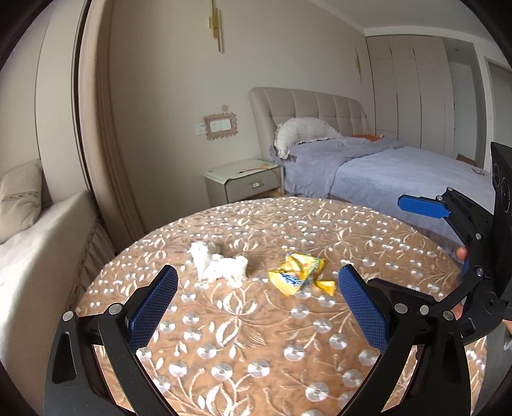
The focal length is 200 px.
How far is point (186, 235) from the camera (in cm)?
46.3
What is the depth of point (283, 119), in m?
1.545
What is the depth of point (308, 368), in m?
0.169
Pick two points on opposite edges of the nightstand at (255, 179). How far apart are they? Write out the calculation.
Actual span ≈ 57.1 cm
Edges: (206, 187), (283, 175)
Span in the image = √((283 − 206)² + (187 − 175)²) = 78 px
